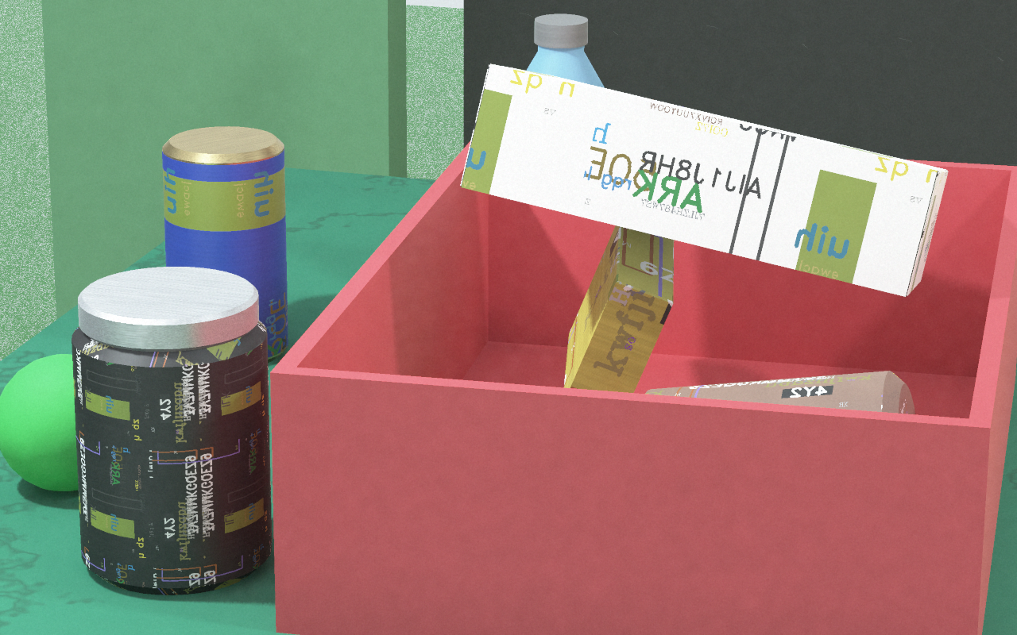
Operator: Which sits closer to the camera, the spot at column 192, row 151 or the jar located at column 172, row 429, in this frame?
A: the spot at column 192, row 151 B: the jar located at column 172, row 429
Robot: B
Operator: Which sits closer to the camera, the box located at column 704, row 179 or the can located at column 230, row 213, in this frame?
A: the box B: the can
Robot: A
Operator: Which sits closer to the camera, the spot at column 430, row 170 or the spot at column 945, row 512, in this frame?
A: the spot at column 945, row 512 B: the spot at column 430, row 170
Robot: A
